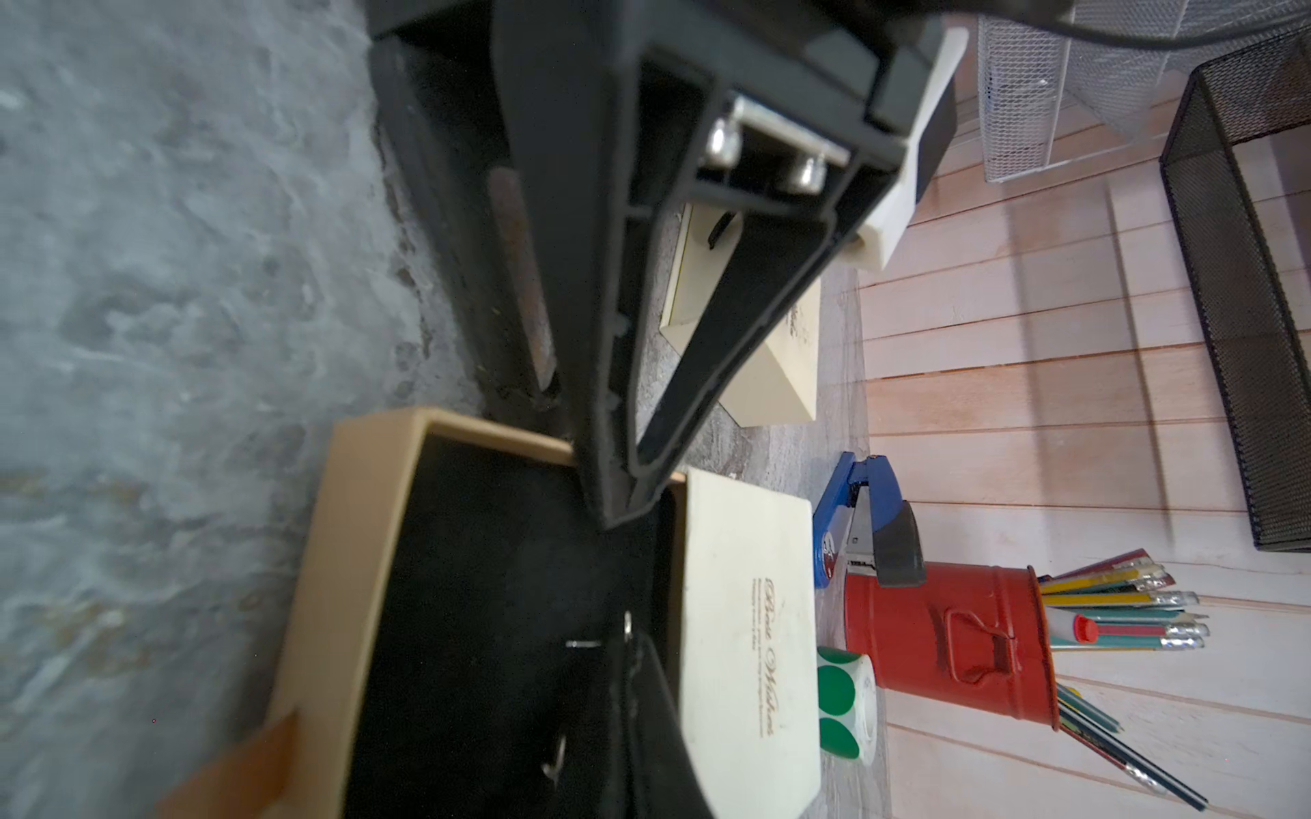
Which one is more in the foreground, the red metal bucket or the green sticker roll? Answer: The green sticker roll.
